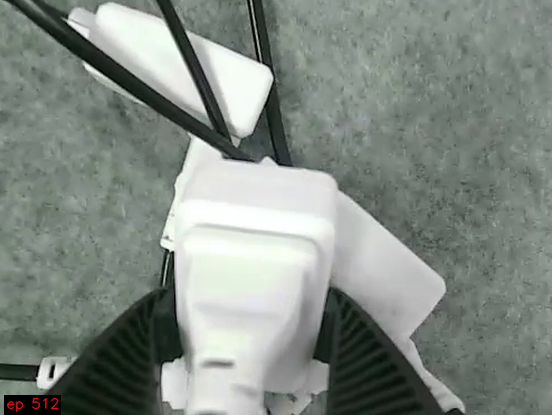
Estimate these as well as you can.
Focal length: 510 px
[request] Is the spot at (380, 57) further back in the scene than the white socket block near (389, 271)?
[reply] yep
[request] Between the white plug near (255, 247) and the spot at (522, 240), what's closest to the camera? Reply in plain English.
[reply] That's the white plug near (255, 247).
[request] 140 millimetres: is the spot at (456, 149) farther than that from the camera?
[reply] yep
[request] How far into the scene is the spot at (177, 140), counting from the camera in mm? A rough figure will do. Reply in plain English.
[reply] The depth is 166 millimetres.
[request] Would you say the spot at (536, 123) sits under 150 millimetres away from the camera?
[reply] nope
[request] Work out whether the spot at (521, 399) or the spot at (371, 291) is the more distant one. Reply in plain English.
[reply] the spot at (521, 399)
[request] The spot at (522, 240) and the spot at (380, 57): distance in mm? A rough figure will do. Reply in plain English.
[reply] Looks like 87 millimetres.
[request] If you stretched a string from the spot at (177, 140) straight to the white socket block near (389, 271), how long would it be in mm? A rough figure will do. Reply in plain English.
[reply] About 80 millimetres apart.
